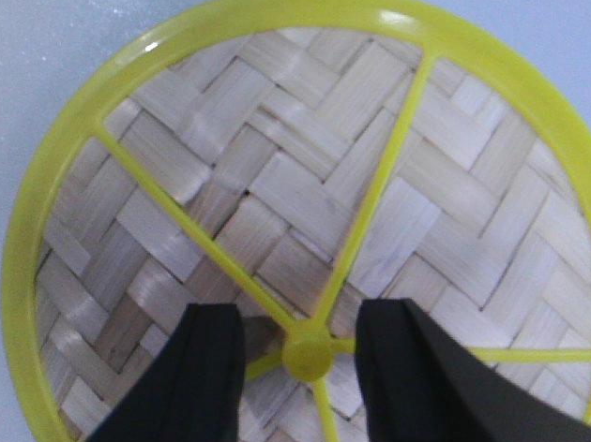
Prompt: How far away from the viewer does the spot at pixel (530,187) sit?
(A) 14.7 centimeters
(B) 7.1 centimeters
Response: (A)

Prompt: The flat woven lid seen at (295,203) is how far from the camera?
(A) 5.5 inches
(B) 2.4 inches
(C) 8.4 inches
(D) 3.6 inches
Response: (A)

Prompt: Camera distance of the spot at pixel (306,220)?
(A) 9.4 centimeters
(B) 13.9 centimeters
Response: (B)

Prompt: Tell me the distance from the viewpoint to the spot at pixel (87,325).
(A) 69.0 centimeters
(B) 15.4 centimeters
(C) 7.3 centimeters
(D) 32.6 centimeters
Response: (B)

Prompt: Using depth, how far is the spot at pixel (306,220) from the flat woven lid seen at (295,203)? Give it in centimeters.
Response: 0.6 centimeters

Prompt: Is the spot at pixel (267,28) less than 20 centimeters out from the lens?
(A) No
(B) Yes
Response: (B)

